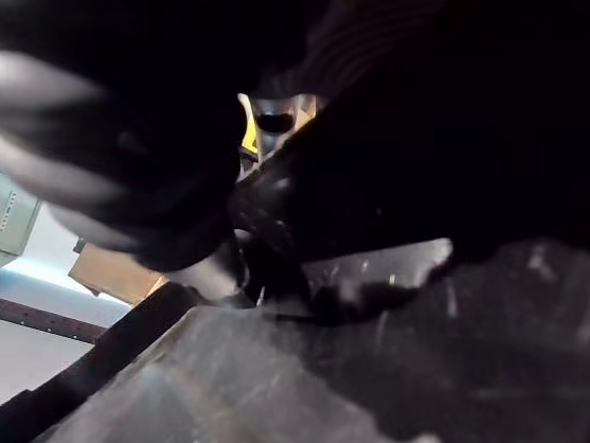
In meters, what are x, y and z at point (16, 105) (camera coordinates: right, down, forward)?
(-0.039, -0.016, 0.047)

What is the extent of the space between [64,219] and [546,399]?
0.326 feet

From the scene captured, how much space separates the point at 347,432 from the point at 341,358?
1.8 cm

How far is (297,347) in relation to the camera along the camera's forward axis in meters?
0.10

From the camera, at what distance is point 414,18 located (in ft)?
0.25

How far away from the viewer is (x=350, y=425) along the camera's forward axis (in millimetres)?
82

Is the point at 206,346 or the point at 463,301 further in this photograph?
the point at 206,346

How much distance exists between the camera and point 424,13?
76 mm

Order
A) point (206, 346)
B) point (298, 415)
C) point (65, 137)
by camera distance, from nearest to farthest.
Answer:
point (65, 137) < point (298, 415) < point (206, 346)

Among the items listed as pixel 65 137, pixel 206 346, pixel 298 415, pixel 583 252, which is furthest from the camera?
pixel 206 346

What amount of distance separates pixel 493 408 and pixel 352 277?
47mm

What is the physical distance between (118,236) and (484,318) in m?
0.08

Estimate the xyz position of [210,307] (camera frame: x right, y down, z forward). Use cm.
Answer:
(-3.5, 3.5, 13.3)

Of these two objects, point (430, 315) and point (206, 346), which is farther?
point (206, 346)

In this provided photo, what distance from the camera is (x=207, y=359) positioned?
12.9 centimetres

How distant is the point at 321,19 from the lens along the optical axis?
0.07 metres

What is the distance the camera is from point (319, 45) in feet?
0.24

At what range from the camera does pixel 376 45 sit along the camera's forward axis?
80 millimetres

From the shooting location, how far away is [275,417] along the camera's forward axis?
96 mm

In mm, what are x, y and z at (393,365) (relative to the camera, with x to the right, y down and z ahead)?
(24, 36, 83)

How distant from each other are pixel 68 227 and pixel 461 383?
0.09 metres

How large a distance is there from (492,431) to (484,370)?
0.01 meters

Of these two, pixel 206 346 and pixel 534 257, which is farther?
pixel 206 346
